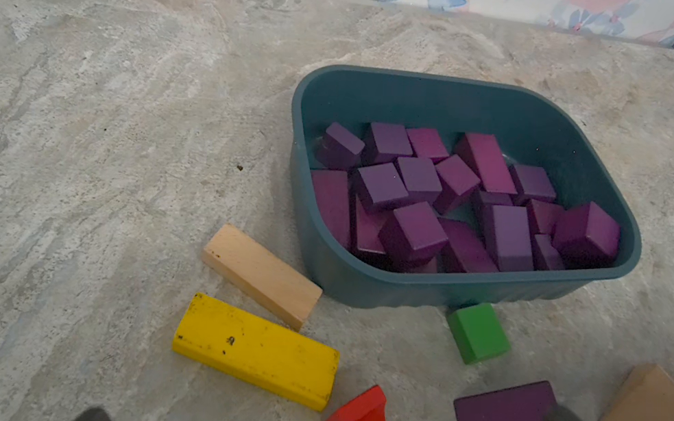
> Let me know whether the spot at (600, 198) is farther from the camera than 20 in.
No.
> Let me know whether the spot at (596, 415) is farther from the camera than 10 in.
Yes.
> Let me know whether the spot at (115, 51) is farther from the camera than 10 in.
Yes.
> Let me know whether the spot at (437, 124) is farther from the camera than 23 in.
No.
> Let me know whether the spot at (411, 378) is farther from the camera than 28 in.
No.
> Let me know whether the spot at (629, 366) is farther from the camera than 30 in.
No.
